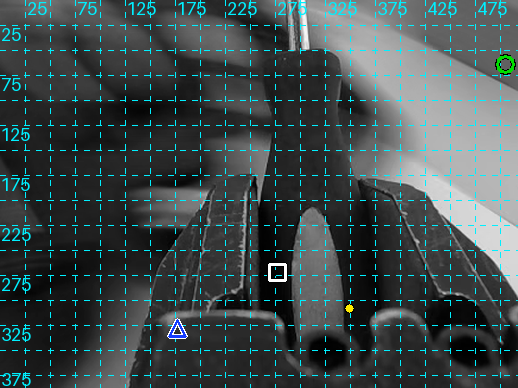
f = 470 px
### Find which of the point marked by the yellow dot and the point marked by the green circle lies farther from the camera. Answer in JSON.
{"result": "point marked by the green circle"}

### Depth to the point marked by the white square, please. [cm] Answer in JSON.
{"result_cm": 8.6}

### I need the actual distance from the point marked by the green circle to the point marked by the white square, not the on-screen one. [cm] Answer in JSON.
{"result_cm": 28.3}

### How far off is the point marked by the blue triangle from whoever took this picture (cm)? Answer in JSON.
{"result_cm": 6.3}

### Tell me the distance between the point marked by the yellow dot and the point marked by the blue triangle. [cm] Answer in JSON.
{"result_cm": 3.1}

